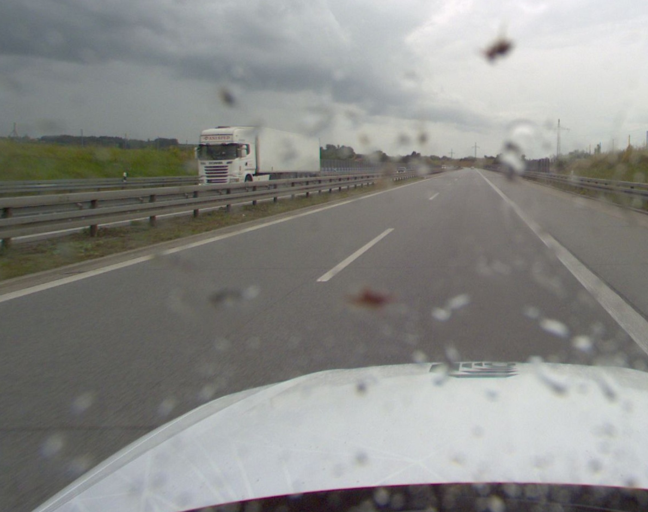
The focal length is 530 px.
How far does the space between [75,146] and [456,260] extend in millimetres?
36581

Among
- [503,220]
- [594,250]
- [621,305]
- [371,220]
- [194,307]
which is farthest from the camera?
[371,220]

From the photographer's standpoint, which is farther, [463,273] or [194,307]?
[463,273]

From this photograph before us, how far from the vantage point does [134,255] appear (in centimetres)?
1130

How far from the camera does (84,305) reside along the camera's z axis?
7.02 meters

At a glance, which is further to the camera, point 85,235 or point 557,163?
point 557,163

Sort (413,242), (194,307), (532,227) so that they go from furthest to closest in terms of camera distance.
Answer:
(532,227) > (413,242) > (194,307)

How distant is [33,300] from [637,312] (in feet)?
22.8

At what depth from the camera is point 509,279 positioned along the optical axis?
6.77 metres

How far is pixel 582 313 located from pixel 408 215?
11587mm

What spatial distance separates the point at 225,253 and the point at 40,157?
30.0 metres

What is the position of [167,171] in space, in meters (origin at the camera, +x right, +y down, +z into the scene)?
(-11.68, -6.78, 46.00)

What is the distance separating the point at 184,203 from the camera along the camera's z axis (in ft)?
49.1

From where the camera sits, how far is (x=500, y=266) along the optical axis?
771 cm

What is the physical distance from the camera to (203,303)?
675 cm

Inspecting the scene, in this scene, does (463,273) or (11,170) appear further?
(11,170)

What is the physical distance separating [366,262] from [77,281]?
392 cm

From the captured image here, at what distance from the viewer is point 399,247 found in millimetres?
10153

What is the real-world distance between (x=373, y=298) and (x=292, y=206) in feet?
49.0

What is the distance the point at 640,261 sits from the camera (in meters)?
7.37

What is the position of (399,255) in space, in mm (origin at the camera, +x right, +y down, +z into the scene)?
(1348, 10, 9215)

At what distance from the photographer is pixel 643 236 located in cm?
979

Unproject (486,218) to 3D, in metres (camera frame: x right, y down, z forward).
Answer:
(4.69, -0.99, 14.74)
